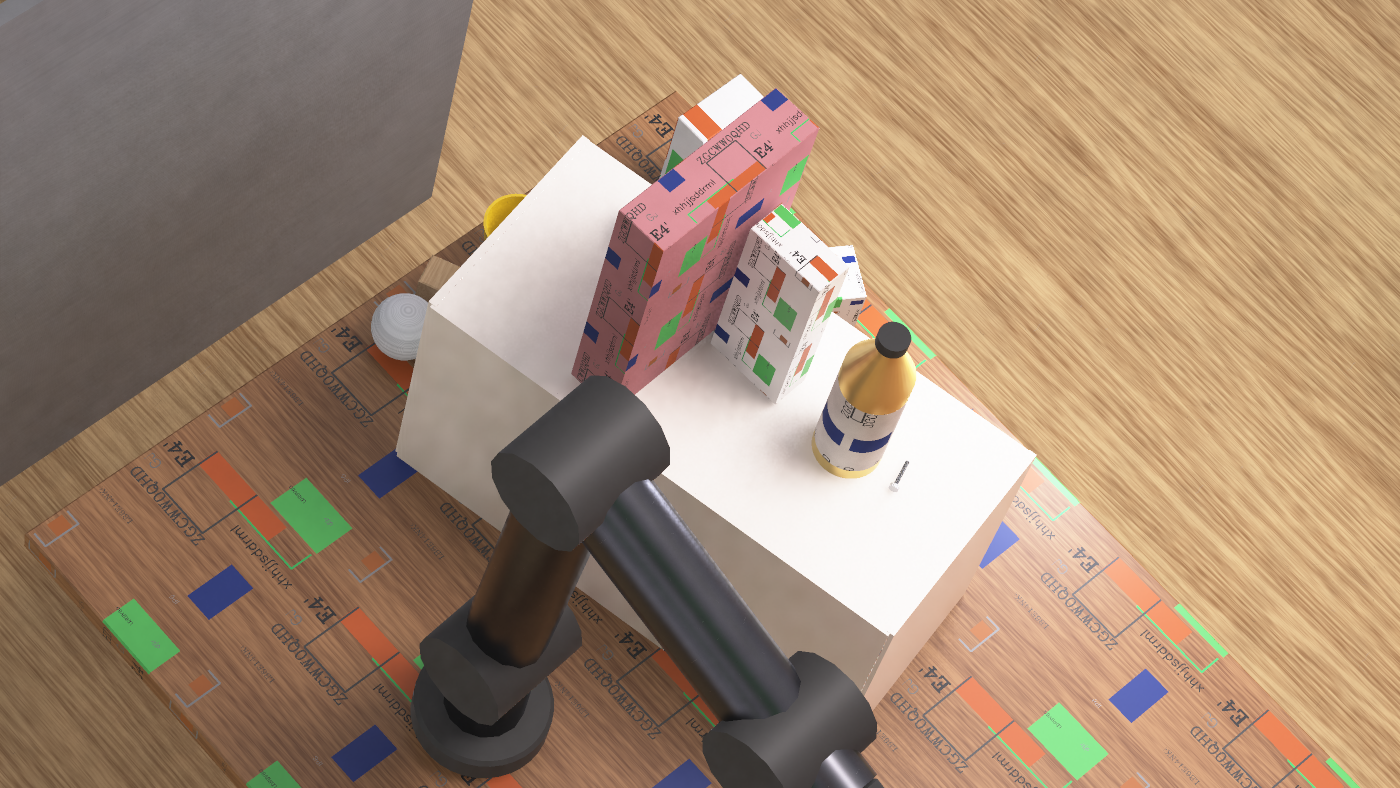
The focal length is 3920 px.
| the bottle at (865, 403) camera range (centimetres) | 347 |
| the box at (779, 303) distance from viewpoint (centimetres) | 350 |
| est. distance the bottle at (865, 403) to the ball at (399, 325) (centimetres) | 59 |
